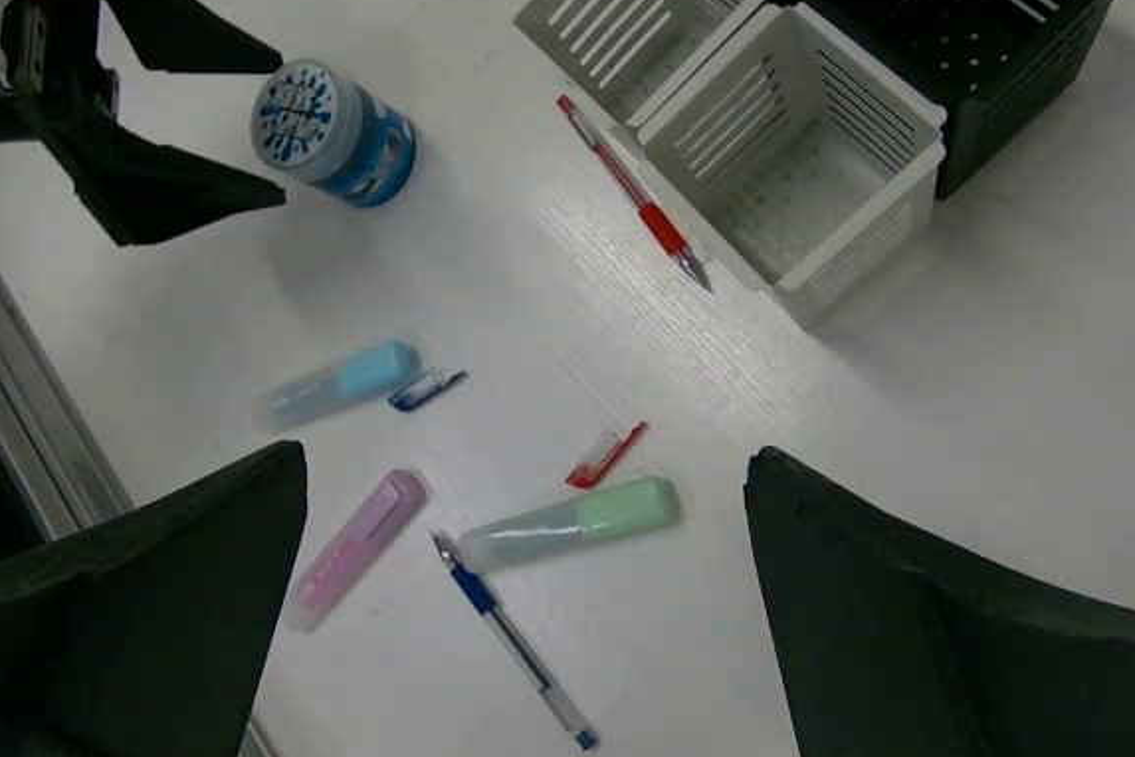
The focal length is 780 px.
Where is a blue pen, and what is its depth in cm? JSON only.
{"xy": [478, 593], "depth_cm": 41.2}
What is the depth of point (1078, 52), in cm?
29.5
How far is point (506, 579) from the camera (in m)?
0.41
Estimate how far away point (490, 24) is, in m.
0.46
